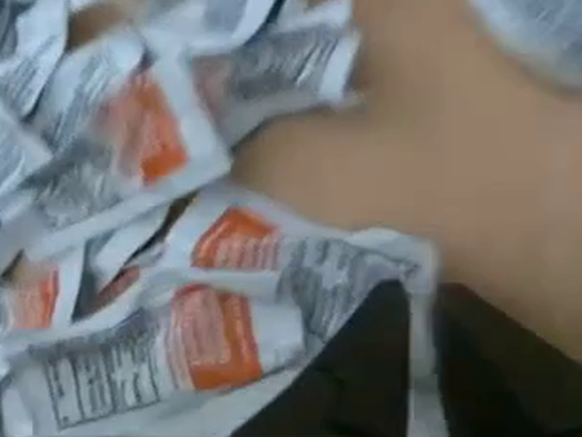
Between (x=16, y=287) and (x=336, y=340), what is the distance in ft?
0.35

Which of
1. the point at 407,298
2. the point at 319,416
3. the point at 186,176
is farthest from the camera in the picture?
the point at 186,176

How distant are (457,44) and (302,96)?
32 millimetres

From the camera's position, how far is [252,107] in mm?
129

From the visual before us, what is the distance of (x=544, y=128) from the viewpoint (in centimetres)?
10.6

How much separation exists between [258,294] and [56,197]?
62mm

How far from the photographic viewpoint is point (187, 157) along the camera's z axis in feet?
0.43

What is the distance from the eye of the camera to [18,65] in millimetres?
168

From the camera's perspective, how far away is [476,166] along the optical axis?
0.11 metres

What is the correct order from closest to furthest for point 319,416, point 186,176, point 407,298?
point 319,416 < point 407,298 < point 186,176

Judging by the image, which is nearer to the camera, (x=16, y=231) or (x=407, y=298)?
(x=407, y=298)

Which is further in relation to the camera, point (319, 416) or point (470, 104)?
point (470, 104)

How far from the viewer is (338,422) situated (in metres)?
0.06

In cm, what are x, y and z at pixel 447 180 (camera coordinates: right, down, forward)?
(2.9, -0.7, 11.4)

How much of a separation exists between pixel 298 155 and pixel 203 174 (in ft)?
0.07

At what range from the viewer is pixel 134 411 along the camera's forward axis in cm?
13.6

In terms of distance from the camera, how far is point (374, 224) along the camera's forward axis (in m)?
0.12

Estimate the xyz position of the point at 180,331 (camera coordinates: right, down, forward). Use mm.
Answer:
(-22, 23, 131)

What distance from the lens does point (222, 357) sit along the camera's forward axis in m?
0.13

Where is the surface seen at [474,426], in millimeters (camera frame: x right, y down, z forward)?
(23, 27, 77)

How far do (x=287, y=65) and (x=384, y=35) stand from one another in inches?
0.82

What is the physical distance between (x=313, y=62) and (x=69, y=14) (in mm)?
79

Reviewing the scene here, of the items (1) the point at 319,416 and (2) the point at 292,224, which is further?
(2) the point at 292,224
